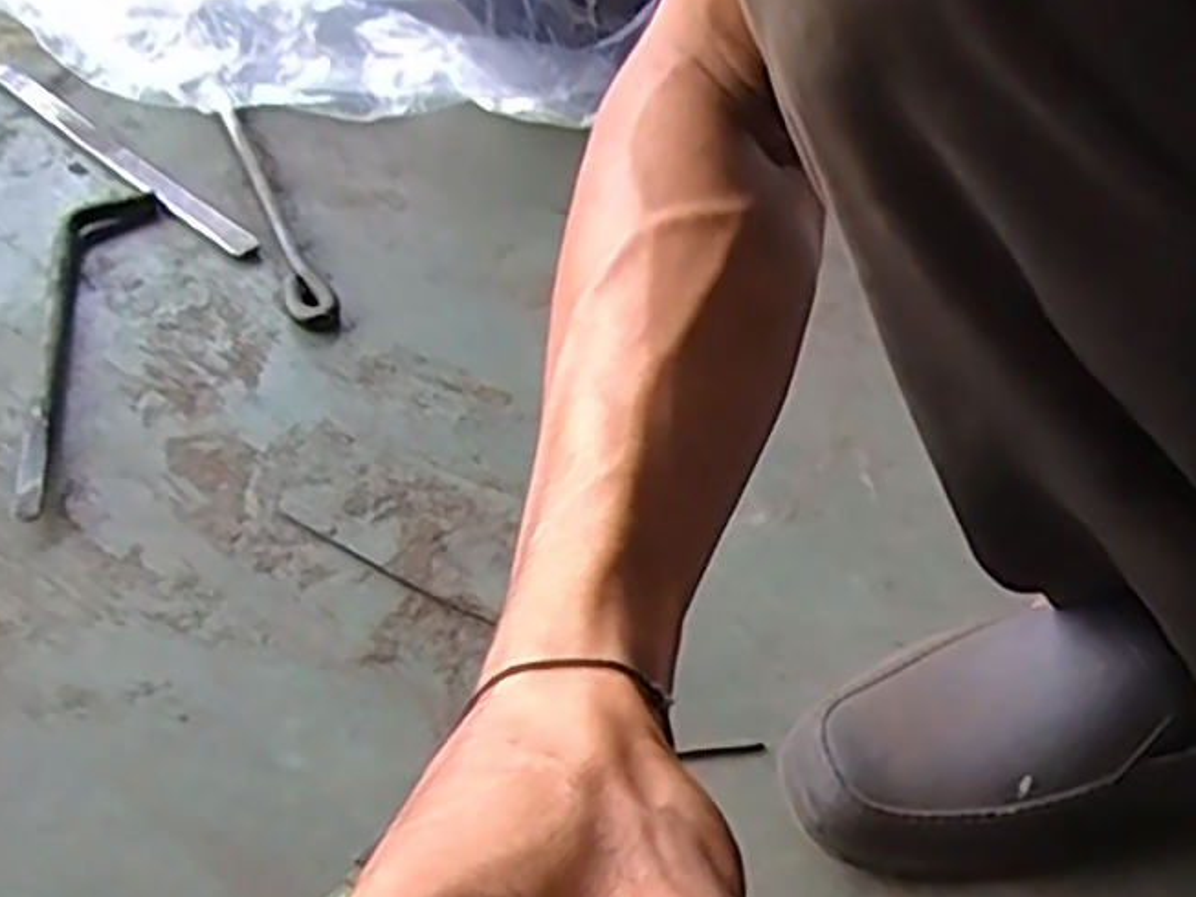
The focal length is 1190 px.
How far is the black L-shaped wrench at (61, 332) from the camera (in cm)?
65.2
